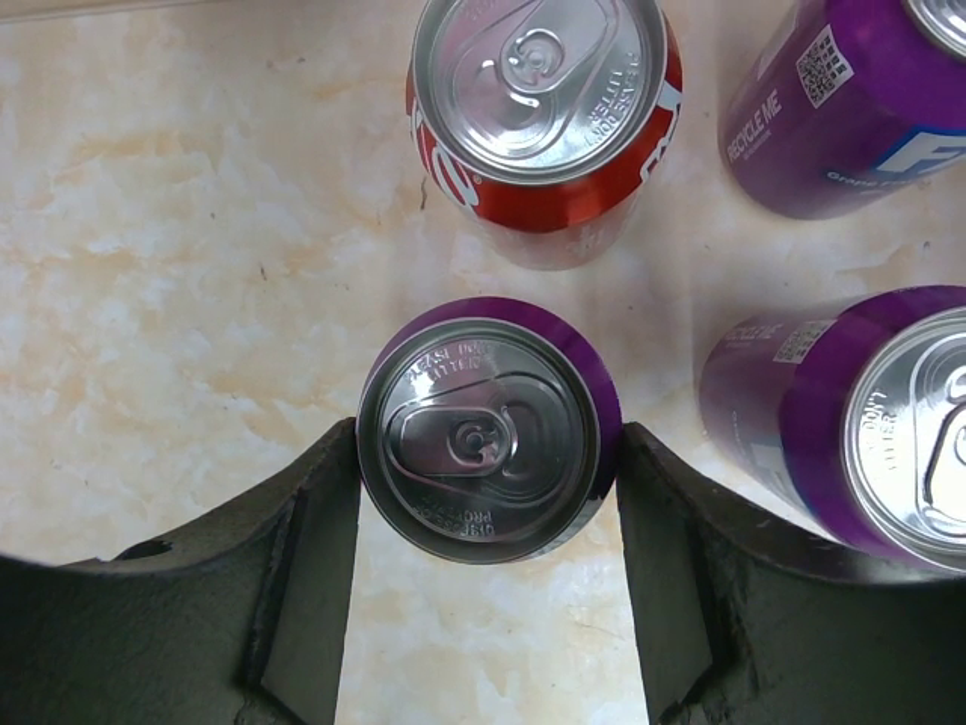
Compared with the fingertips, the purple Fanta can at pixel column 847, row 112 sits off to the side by 8.6 centimeters to the right.
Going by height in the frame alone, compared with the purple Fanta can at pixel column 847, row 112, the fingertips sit lower.
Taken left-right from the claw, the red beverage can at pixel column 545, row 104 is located 1.0 centimeters to the right.
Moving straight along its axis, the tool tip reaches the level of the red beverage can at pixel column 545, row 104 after 4.1 centimeters.
